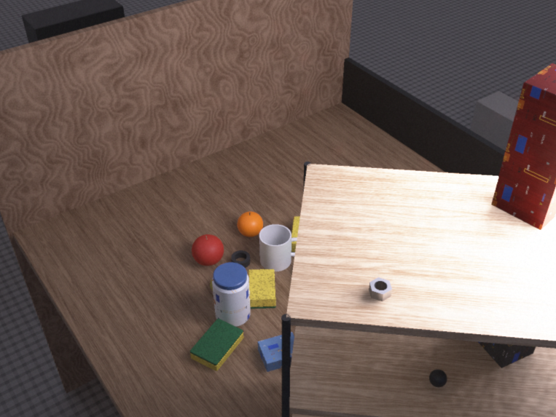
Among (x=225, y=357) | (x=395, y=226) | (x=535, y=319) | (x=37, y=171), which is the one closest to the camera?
(x=535, y=319)

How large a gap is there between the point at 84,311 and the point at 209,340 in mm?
331

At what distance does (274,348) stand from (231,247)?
379mm

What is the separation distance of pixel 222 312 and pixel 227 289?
0.270ft

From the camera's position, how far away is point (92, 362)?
1.50 m

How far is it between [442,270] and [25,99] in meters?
1.19

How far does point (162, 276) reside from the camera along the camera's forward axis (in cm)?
169.9

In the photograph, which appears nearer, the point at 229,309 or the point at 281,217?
the point at 229,309

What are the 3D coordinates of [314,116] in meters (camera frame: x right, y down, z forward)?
(0.124, -0.316, 2.271)

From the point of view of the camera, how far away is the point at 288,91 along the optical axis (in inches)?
84.90

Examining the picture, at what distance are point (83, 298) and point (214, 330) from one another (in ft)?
1.17

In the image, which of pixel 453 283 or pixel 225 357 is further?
pixel 225 357

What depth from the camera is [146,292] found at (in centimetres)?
165.5

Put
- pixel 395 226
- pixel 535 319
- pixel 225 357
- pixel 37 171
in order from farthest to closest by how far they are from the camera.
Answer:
pixel 37 171 → pixel 225 357 → pixel 395 226 → pixel 535 319

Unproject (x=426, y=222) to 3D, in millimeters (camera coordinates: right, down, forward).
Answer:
(212, 20, 949)

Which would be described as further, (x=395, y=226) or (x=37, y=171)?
(x=37, y=171)

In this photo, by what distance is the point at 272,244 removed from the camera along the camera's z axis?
5.749ft

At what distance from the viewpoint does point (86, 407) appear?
226.5 cm

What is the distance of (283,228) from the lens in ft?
5.61

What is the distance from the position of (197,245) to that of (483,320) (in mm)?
985

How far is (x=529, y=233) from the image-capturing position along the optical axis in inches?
36.60

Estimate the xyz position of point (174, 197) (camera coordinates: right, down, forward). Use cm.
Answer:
(-30.1, -3.2, 194.0)

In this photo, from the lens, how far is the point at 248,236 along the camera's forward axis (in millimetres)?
1787
